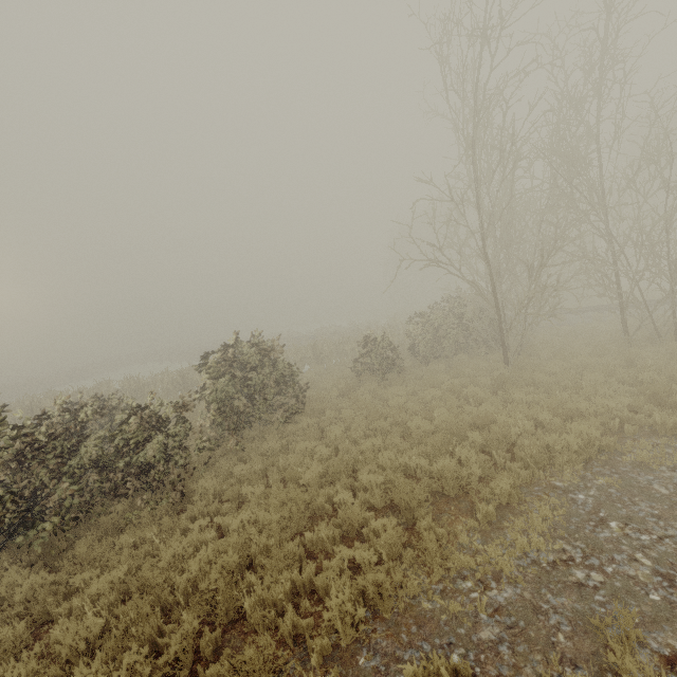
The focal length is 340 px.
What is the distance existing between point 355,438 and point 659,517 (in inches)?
247

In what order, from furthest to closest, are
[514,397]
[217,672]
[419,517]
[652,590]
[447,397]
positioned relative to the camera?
[447,397]
[514,397]
[419,517]
[652,590]
[217,672]

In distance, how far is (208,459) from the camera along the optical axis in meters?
9.11

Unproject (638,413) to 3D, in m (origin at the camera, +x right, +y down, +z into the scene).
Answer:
(7.41, 1.84, 8.36)

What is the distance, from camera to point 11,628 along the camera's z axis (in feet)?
16.4

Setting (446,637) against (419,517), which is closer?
(446,637)

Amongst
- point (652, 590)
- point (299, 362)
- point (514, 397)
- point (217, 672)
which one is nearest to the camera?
point (217, 672)

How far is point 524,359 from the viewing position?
13.3 m

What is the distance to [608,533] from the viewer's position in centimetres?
509

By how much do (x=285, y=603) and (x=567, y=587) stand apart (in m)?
3.72

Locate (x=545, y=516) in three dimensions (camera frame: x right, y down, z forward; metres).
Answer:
(3.45, 2.98, 5.65)

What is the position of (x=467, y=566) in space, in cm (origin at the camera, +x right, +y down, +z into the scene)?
(187, 332, 493)

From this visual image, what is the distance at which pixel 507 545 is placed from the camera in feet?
17.0

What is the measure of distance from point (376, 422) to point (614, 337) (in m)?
11.7

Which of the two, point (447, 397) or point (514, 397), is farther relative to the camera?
point (447, 397)

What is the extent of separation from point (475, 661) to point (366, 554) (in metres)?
1.71

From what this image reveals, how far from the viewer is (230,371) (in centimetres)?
1085

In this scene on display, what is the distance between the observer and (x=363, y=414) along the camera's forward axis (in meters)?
11.4

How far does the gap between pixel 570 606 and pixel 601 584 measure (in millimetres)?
587

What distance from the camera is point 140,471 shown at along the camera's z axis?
8.05 meters

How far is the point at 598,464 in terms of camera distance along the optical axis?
22.3 ft

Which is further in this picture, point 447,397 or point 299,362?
point 299,362
